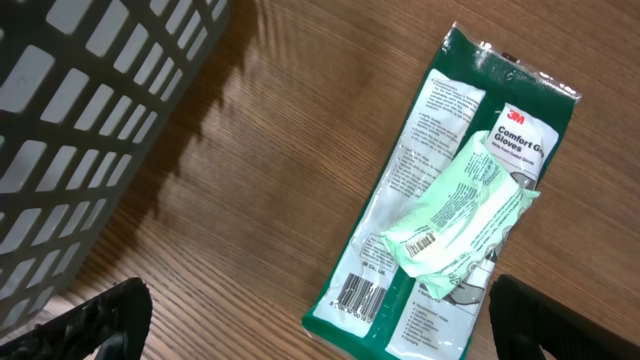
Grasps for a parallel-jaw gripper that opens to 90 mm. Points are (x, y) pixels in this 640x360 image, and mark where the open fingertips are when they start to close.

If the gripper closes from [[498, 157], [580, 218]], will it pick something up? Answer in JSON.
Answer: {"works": false, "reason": "slips"}

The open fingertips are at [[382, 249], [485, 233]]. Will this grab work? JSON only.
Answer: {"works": false, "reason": "finger_hits_object"}

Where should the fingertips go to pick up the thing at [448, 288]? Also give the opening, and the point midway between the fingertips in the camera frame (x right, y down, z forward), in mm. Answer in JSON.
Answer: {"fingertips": [[403, 197], [466, 284]], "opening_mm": 89, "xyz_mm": [93, 50, 268]}

